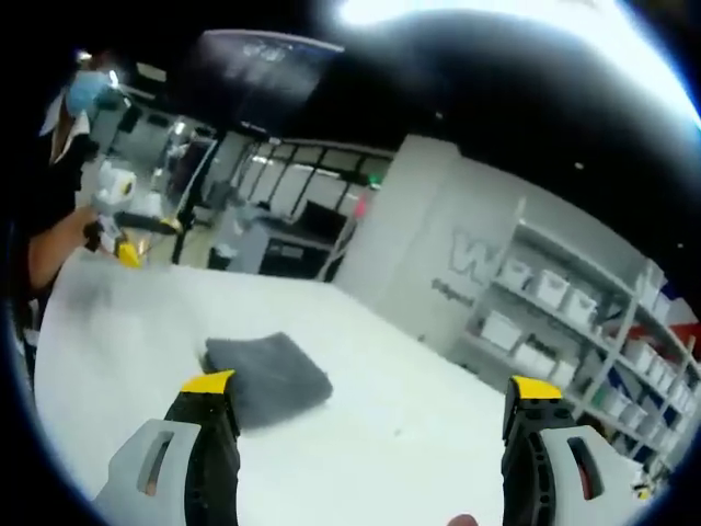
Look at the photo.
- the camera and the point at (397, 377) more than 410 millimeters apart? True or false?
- true
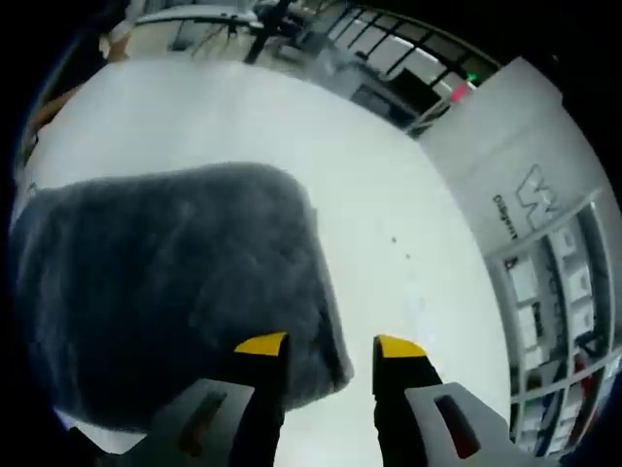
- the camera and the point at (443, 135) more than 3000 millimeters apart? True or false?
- false
